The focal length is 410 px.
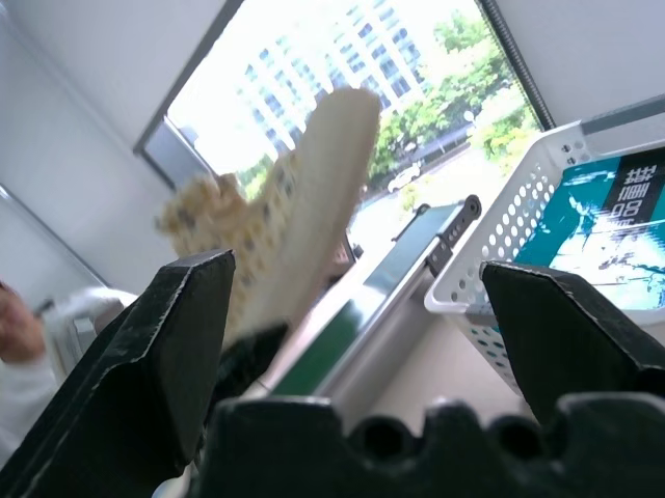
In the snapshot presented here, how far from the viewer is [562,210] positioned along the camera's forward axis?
0.388 m

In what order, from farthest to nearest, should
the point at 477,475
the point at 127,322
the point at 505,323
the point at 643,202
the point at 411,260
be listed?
the point at 411,260, the point at 643,202, the point at 505,323, the point at 127,322, the point at 477,475

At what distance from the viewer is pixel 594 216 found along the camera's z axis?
1.161 ft

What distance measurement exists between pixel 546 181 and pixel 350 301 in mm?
293

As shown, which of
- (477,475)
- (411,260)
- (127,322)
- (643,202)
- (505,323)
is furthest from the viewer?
(411,260)

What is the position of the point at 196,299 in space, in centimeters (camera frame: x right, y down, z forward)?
(-2.4, 0.9, 7.4)

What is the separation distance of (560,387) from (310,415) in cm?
5.0

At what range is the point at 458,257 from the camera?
14.26 inches

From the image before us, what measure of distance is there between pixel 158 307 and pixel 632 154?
42.6 cm

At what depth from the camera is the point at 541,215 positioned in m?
0.408

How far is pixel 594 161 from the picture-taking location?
1.273ft

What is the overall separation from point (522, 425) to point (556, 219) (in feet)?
1.290

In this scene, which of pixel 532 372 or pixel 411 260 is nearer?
pixel 532 372

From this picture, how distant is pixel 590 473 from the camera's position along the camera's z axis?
0.042m

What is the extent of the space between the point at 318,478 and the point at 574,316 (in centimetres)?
5.2

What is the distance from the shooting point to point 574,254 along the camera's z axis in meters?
0.343

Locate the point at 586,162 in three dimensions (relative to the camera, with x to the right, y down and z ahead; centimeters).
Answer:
(25.2, -8.4, 39.4)

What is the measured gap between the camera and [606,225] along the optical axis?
338mm

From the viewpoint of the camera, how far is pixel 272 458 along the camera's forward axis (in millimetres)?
43

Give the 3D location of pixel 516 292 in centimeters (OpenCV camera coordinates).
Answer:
(4.1, 0.9, 8.7)

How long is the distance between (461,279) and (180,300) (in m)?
0.327

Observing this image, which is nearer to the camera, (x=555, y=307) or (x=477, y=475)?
(x=477, y=475)

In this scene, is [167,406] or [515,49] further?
[515,49]
